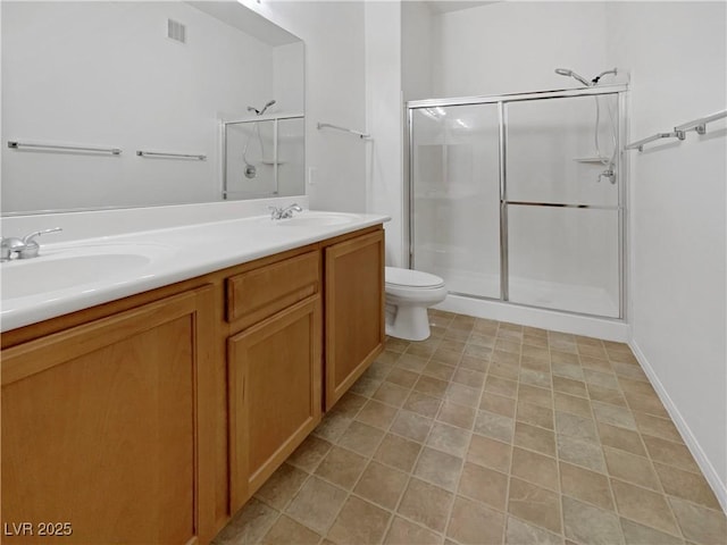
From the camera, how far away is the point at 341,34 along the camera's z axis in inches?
103

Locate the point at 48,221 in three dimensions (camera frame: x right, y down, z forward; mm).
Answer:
(-910, -146, 1118)

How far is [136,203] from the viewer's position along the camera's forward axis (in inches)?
53.6

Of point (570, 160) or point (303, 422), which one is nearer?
point (303, 422)

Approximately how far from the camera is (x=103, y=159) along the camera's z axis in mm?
1258

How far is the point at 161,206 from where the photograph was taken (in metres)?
1.45

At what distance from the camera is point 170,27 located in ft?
4.76

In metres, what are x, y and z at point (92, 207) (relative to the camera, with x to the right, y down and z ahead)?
(-0.86, -0.21, 1.23)

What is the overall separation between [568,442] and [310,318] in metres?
1.13

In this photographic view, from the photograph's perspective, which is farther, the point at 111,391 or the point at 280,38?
the point at 280,38

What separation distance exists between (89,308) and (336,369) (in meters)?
1.03

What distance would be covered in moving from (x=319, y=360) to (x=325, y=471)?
387 millimetres

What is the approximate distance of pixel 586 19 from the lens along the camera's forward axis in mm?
2979

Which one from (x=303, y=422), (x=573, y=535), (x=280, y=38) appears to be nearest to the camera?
(x=573, y=535)

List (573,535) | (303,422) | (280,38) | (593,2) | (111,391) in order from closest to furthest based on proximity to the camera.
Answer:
(111,391)
(573,535)
(303,422)
(280,38)
(593,2)

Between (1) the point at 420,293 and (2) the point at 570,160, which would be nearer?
(1) the point at 420,293

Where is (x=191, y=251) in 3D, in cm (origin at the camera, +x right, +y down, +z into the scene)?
(-46, -6, 102)

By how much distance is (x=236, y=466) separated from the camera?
40.7 inches

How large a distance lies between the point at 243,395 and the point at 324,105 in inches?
77.9

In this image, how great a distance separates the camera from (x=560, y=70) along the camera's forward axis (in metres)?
2.63

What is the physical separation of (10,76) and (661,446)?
2.44 m

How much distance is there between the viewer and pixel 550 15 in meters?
3.10

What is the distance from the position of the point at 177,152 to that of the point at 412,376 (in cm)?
152
